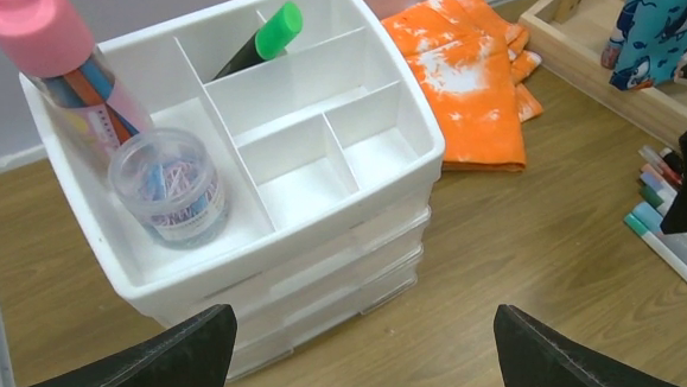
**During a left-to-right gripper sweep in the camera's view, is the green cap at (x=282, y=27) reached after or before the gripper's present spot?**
before

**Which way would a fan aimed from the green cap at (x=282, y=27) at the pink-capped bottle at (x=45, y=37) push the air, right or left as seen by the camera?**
left

